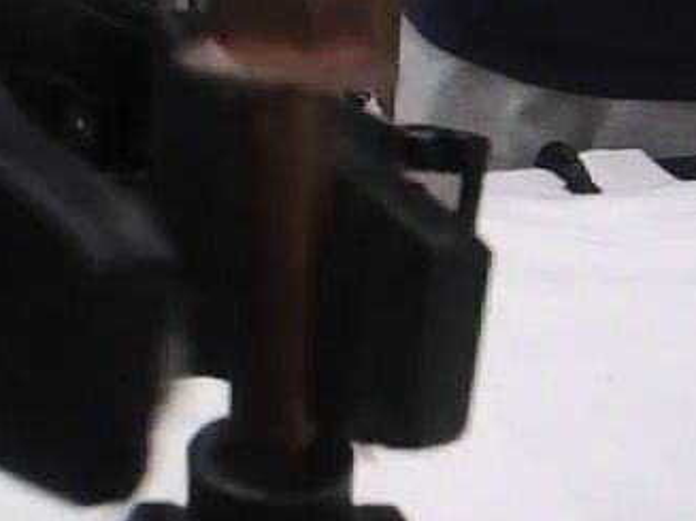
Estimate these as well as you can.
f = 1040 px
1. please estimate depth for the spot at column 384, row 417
~10.4 centimeters.
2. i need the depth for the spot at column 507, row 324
~58.3 centimeters.
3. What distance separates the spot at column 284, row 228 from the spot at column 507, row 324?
~49.6 centimeters.
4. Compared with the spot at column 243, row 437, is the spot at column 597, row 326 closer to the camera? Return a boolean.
False
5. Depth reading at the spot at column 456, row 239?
~10.4 centimeters.
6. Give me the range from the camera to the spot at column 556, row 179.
~78.5 centimeters.
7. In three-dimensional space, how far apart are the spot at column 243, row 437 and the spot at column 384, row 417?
~1.5 centimeters.
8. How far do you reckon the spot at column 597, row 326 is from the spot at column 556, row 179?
~22.4 centimeters.
